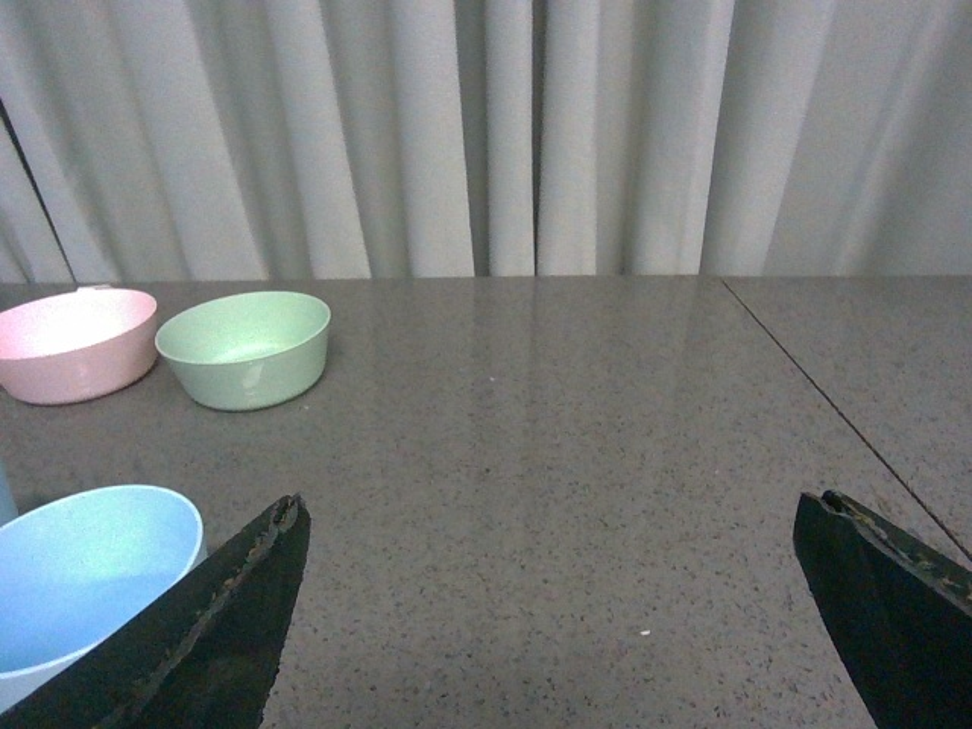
Q1. The blue cup at pixel <84, 571>, left of the hand or right of it?
A1. Hmm, left.

Q2. Question for the scene: gripper goes 0.037 meters ahead in its facing direction — is the blue cup at pixel <84, 571> still beyond it?
A2. yep

